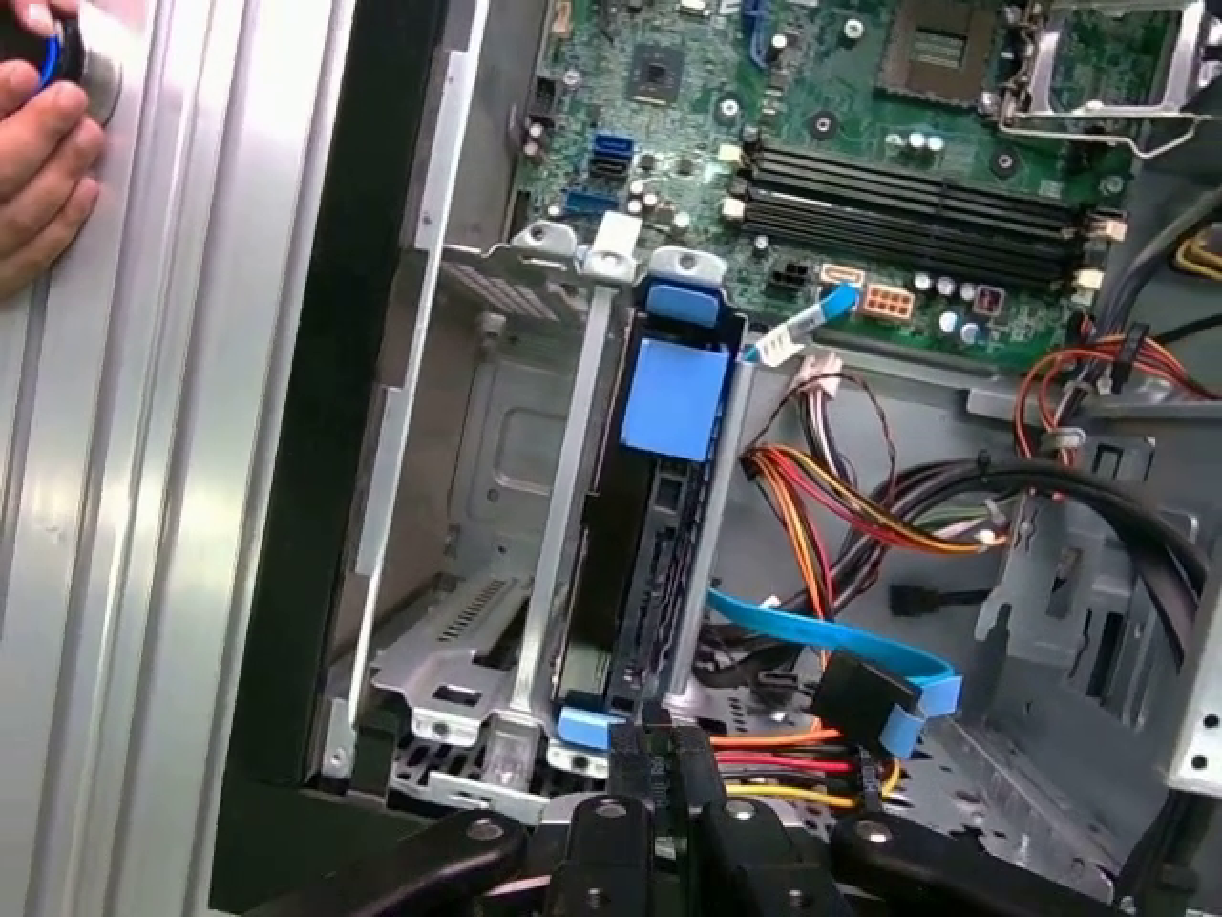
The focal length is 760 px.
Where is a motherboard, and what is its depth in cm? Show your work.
Location: (812, 142)
Edge pixels: (532, 98), (1122, 208)
Apparent size = √((1122 − 532)² + (208 − 98)²) = 600 px
Actual size ≈ 24.2 cm
Depth = focal length × actual size / apparent size = 760 × 24.2 / 600 = 30.7 cm
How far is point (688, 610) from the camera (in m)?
0.193
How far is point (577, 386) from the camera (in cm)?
18.4
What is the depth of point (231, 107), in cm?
33.8
